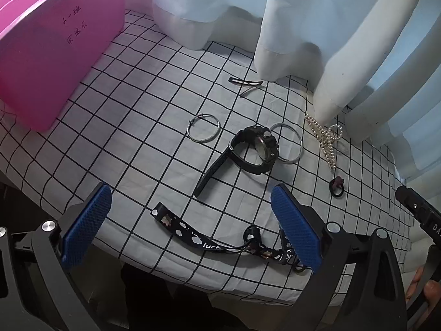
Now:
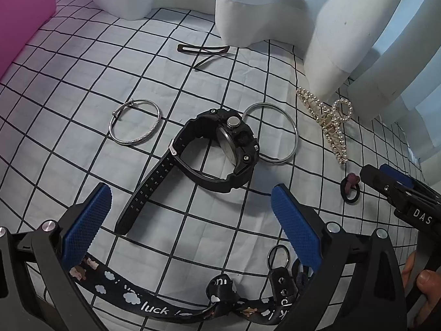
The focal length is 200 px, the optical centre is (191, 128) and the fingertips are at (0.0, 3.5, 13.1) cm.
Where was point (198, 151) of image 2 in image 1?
[241, 150]
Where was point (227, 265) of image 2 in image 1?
[255, 222]
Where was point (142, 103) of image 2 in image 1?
[207, 116]
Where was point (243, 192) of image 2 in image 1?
[266, 177]
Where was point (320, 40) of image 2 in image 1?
[325, 82]
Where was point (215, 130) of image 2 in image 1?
[254, 138]
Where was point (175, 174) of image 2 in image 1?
[228, 162]
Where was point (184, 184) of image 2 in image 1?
[233, 169]
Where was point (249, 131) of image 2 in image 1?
[275, 140]
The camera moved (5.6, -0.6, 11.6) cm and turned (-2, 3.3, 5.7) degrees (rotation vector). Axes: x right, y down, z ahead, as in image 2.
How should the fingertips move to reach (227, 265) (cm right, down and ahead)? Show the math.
In image 1: (255, 222)
Lens distortion: too large to triangulate
Depth ≈ 14.2 cm
Right of the camera ≈ 3.1 cm
Down from the camera ≈ 11.9 cm
From the fingertips = (right, down, depth) - fingertips = (3.1, 11.9, 14.2) - (0.0, 3.5, 13.1) = (3.1, 8.4, 1.1) cm
Would the fingertips close on that exact spot? no
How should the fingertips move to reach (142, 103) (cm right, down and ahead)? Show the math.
In image 1: (207, 116)
Lens distortion: small
Corrected for the turn = (207, 116) rotated by (2, -3.3, -5.7) degrees = (194, 108)
Disparity in x = 194 - 142 = 52 px
Pixels from centre = 194 - 191 = 3 px
Depth = (focal length * move right - pixels from centre * move ahead) / disparity = (200 * 5.6 - 3 * 11.6) / 52 = (1120 - 34.8) / 52 = 1085.2 / 52 = 20.9 cm
Right of the camera ≈ -5.3 cm
Down from the camera ≈ -2.7 cm
From the fingertips = (right, down, depth) - fingertips = (-5.3, -2.7, 20.9) - (0.0, 3.5, 13.1) = (-5.3, -6.2, 7.8) cm
Would the fingertips close on that exact spot? no
